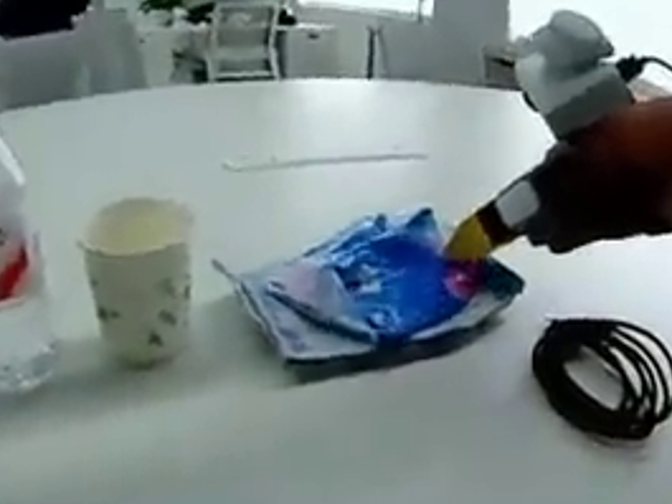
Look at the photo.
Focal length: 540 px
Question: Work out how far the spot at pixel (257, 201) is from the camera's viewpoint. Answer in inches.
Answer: ~20.9 in

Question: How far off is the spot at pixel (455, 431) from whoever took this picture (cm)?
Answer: ~27.9 cm

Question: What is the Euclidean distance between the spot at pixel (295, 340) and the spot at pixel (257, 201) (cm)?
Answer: ~25.2 cm

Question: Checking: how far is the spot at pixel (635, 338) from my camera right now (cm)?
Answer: ~37.3 cm

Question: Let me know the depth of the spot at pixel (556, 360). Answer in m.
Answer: ~0.333 m

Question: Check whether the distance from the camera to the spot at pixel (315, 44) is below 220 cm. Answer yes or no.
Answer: no

